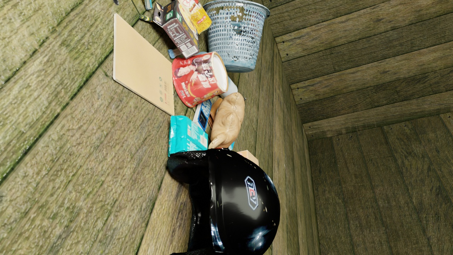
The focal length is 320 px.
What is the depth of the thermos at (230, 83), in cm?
103.0
